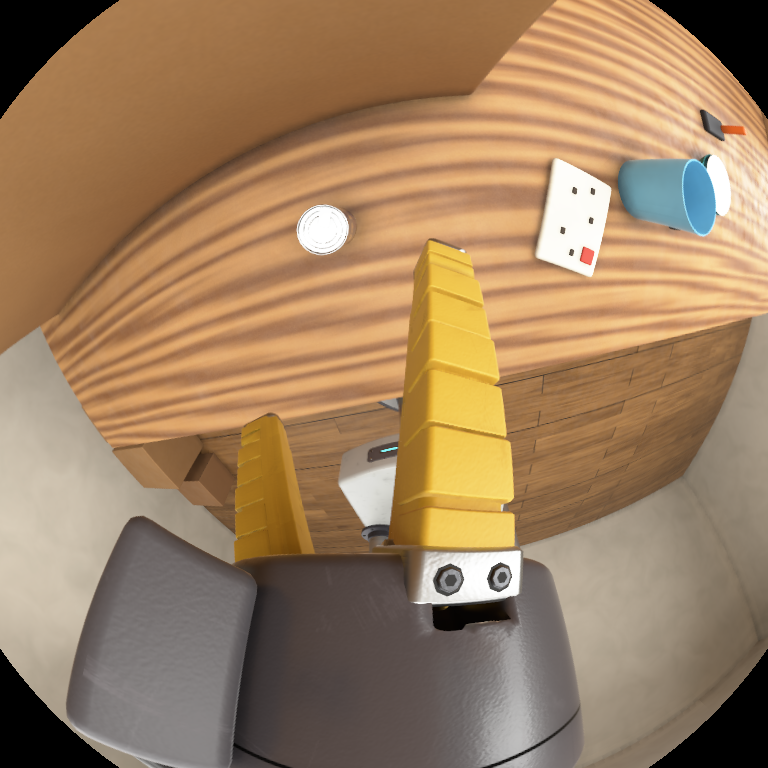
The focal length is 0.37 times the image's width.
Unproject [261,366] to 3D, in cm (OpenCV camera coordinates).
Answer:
(-23.3, -3.3, 50.0)

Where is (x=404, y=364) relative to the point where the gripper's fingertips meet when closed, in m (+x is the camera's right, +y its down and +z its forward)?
(0.035, -0.042, 0.356)

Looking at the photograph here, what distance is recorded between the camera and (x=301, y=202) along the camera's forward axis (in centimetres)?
34.4

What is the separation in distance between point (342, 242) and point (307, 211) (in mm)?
57

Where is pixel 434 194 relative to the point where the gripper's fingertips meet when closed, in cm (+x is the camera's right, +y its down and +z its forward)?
(7.2, -28.2, 19.7)

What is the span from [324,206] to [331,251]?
0.183 ft

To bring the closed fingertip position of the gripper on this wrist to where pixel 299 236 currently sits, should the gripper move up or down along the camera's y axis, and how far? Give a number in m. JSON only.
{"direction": "up", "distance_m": 0.181}

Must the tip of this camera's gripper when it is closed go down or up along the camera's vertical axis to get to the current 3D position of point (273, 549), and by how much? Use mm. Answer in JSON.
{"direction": "down", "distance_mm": 45}

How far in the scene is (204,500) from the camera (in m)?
1.662

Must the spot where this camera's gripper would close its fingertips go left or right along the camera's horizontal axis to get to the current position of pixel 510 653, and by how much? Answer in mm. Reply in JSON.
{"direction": "right", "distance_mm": 16}

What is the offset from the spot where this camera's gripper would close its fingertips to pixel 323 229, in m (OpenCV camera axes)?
(-0.072, -0.187, 0.146)

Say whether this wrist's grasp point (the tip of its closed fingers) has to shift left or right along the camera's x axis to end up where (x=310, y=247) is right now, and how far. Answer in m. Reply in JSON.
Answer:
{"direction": "left", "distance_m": 0.089}

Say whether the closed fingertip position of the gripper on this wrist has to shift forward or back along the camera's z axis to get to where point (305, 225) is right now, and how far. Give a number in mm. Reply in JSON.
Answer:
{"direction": "forward", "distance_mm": 143}

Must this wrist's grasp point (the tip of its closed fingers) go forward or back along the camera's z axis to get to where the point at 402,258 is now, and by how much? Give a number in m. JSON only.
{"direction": "forward", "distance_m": 0.254}

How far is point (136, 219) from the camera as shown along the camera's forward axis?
29.2 centimetres

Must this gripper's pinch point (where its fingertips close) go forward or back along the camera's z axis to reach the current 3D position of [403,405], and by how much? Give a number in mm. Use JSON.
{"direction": "back", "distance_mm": 68}

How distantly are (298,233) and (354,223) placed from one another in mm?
94

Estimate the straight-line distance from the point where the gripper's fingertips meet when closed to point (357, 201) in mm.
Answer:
342

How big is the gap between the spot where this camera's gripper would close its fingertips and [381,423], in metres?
1.439

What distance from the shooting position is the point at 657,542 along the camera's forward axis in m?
1.850
